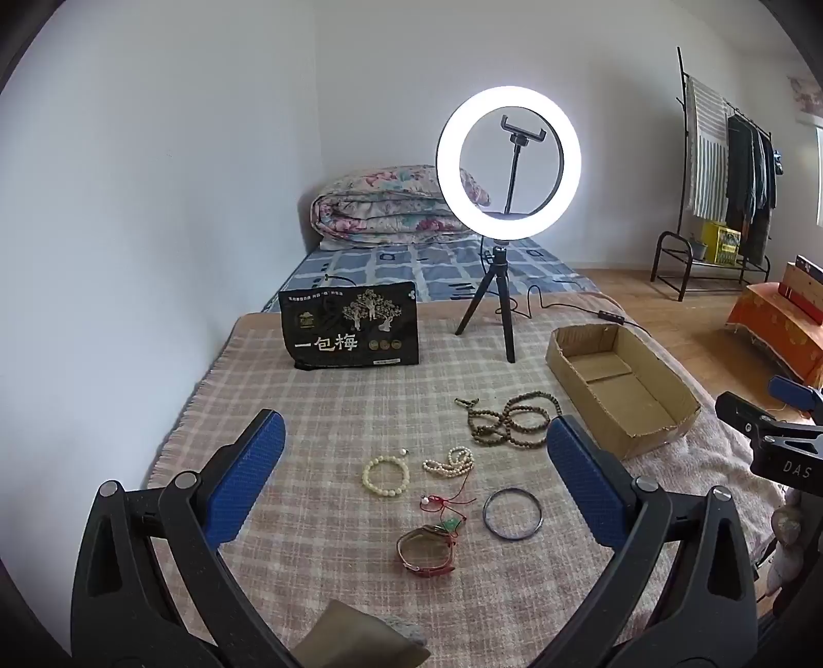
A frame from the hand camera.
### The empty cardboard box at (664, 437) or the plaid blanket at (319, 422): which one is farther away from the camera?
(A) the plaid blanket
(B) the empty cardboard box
A

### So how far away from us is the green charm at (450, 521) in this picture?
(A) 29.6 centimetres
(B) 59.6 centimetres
A

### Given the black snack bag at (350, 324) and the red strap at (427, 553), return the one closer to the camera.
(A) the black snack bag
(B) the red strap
B

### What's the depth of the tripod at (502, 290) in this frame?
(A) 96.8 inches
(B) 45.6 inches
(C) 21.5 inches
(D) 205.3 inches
C

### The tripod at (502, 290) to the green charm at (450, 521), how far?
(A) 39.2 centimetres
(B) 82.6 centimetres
A

